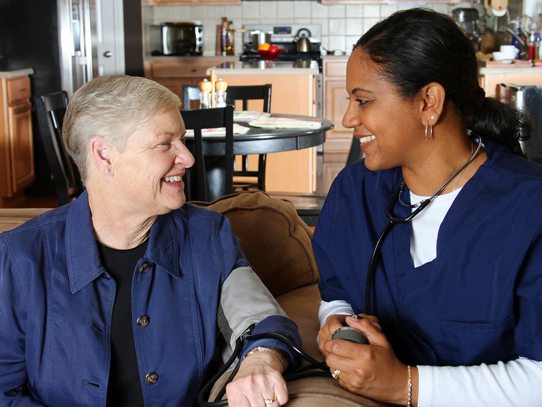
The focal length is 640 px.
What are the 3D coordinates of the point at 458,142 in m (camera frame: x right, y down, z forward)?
(0.37, -0.12, 1.26)

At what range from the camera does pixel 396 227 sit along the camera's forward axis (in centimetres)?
128

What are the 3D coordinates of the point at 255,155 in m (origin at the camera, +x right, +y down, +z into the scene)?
(-0.12, -0.37, 4.95)

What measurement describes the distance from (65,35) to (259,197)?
4.04 metres

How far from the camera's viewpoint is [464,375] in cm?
112

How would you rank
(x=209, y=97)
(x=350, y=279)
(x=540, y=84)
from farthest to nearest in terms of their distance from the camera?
(x=540, y=84)
(x=209, y=97)
(x=350, y=279)

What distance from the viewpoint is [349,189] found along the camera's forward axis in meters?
1.38

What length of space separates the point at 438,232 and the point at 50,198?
466cm

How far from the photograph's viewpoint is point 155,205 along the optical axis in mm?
1252

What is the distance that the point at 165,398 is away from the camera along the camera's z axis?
4.17 feet

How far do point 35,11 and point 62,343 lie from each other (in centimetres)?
445

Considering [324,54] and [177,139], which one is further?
[324,54]

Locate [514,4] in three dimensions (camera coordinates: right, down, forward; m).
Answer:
(2.53, -2.07, 6.69)

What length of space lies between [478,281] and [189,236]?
584 millimetres

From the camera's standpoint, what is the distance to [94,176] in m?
1.27

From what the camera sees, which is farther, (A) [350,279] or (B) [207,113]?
(B) [207,113]

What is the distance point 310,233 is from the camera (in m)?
1.72

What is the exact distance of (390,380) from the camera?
111 centimetres

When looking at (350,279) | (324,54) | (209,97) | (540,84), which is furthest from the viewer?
(324,54)

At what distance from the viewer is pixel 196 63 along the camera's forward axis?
7145 millimetres

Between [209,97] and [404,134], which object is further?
[209,97]

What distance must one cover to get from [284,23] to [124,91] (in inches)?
261

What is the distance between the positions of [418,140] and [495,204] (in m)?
0.18
